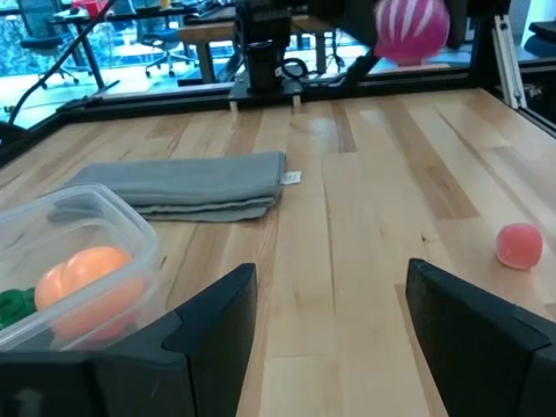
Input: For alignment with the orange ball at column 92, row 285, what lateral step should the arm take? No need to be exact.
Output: The lateral offset of the orange ball at column 92, row 285 from the gripper fingertips is 10 cm to the left.
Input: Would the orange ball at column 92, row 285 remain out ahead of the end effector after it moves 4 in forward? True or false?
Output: False.
